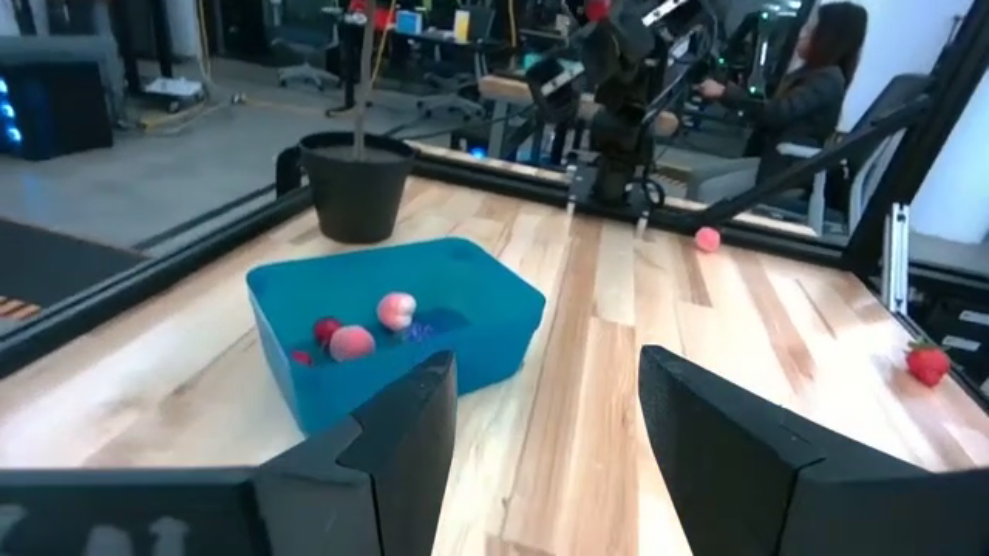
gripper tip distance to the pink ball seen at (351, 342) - 0.28 m
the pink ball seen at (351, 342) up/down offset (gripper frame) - 0.11 m down
